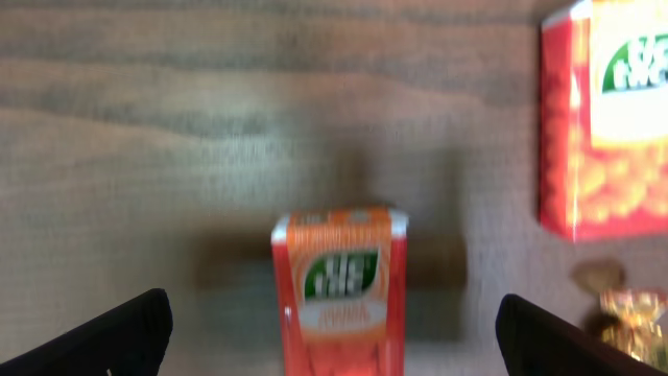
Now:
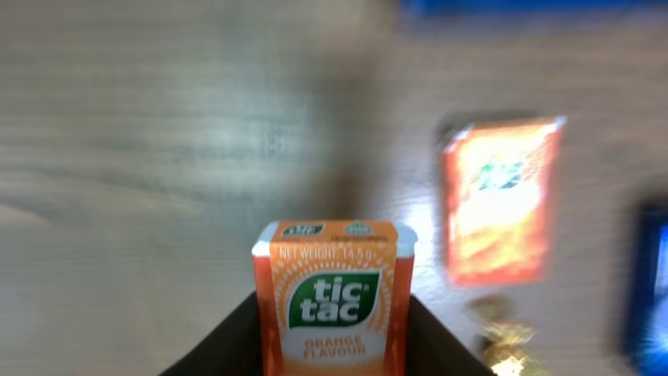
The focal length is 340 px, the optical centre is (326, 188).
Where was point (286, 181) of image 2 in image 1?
[311, 104]
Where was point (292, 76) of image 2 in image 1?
out of view
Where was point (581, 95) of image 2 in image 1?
out of view
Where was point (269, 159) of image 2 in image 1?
[287, 72]
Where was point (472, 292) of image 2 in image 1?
[573, 258]
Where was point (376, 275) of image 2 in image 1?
moved
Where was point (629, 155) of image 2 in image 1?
out of view
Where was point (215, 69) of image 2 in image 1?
out of view
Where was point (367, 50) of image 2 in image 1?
out of view
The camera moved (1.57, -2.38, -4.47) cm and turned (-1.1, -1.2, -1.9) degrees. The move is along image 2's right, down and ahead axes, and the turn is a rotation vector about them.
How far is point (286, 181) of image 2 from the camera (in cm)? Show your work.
Match in image 1: (311, 104)
Lens distortion: small
Corrected for the turn = (311, 104) rotated by (1.1, 1.2, 1.9) degrees = (321, 97)
Disparity in y = 97 - 181 = -84 px
Pixels from centre = 97 - 188 = -91 px
Depth = (focal length · move down - pixels from centre · move ahead) / disparity = (340 · (-2.38) - (-91) · (-4.47)) / (-84) = (-809.2 - 406.77) / (-84) = -1215.97 / (-84) = 14.5 cm
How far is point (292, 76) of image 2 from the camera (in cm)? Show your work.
Match in image 1: out of view, so can't triangulate
Depth by eye ≈ 13.6 cm
